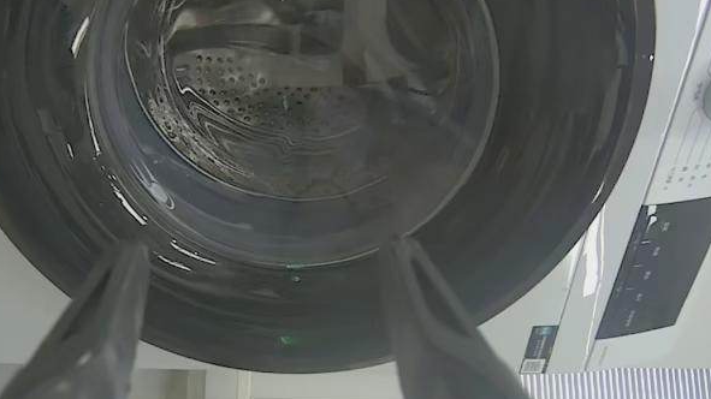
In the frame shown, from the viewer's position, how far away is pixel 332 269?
1.700 feet

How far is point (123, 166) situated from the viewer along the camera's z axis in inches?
18.89

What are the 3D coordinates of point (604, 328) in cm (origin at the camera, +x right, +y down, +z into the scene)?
(24.2, 12.8, 60.4)

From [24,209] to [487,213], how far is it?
36.7 centimetres

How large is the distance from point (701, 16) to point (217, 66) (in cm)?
36.6

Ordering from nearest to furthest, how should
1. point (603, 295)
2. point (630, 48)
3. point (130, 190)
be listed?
point (630, 48) < point (130, 190) < point (603, 295)

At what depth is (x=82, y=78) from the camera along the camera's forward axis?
0.439 meters

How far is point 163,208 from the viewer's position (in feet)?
1.664

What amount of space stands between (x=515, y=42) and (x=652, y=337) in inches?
14.63

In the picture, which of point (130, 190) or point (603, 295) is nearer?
point (130, 190)

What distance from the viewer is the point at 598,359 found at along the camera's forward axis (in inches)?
24.47

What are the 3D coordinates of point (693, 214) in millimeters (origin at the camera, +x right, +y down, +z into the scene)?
(296, 14, 552)

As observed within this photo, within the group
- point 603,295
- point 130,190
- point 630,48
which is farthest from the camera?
point 603,295

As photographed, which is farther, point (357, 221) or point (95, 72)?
point (357, 221)

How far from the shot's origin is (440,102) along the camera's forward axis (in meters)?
0.476

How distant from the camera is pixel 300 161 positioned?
530 mm

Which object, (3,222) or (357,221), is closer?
(3,222)

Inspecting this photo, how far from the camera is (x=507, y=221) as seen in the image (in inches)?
18.85

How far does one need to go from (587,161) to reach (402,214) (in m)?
0.148

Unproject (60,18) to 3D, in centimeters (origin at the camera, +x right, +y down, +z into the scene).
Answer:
(-20.9, -12.9, 40.1)

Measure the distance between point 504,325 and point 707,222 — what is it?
200 mm

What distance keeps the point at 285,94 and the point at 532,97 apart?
0.194 m

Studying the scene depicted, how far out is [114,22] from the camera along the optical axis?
1.437ft
